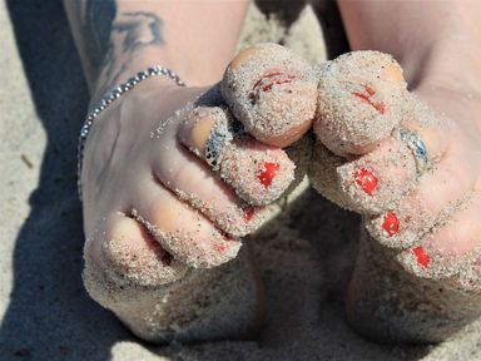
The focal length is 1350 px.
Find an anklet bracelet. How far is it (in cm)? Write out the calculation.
Location: (110, 100)
Edge pixels: (77, 184), (155, 65)
Apparent span = √((155 − 77)² + (184 − 65)²) = 142 px
Actual span ≈ 5.5 cm
Depth = focal length × actual span ÷ apparent span = 1350 × 5.5 ÷ 142 = 52.3 cm
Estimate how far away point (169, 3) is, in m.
0.560
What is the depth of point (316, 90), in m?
0.403
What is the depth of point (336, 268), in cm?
54.0
